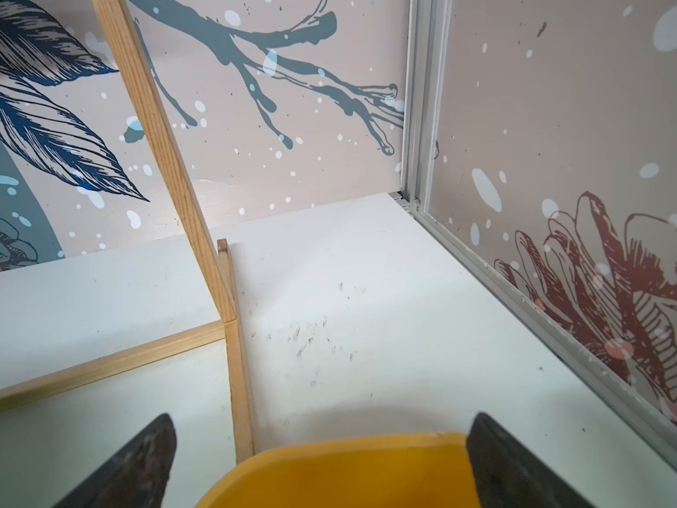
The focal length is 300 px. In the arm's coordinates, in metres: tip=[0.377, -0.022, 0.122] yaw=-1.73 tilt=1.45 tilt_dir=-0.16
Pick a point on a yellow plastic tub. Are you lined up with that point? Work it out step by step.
Yellow plastic tub: pixel (401, 478)
Spot straight below the gripper: below the image
Error right in the image ~ 0.034 m
Error up in the image ~ 0.014 m
Image right, in the arm's axes = (cos(yaw), sin(yaw)) = (cos(-1.73), sin(-1.73)) = (-0.159, -0.987)
Image up, in the arm's axes = (-sin(yaw), cos(yaw)) = (0.987, -0.159)
Move = error right * image right + error up * image up = 0.034 * (-0.159, -0.987) + 0.014 * (0.987, -0.159) = (0.008, -0.036) m
Goal = tip + move = (0.377, -0.022) + (0.008, -0.036) = (0.385, -0.058) m
Distance to move = sqrt(0.008**2 + (-0.036)**2) = 0.037 m
Lined up (within 0.02 m)? 0.037 >= 0.02, so no
